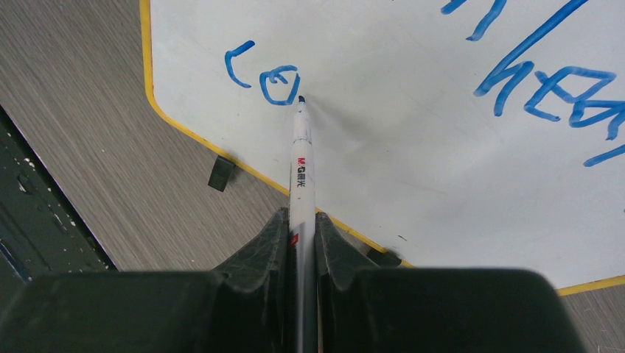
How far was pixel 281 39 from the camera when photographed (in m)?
0.151

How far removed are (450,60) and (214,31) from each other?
114 mm

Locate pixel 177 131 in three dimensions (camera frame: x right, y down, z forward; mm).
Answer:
(-107, -40, 258)

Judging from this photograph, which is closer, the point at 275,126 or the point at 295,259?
the point at 295,259

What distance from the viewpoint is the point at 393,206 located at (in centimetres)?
20.5

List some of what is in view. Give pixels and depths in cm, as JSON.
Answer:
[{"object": "marker", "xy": [301, 158], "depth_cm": 13.4}]

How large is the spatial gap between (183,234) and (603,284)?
287 mm

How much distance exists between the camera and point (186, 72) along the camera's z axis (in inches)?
7.51

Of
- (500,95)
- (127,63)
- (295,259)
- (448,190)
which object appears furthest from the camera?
(127,63)

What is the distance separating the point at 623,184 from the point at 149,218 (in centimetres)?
29.8

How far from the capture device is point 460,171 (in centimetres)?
16.7

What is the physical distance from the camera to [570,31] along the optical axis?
108 mm

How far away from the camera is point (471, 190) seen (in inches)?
6.78

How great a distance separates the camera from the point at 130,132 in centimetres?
25.5

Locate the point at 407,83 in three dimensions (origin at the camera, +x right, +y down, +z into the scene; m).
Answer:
(0.045, -0.044, 0.143)

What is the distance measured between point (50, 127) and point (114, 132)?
0.051 meters

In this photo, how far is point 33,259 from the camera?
261 millimetres
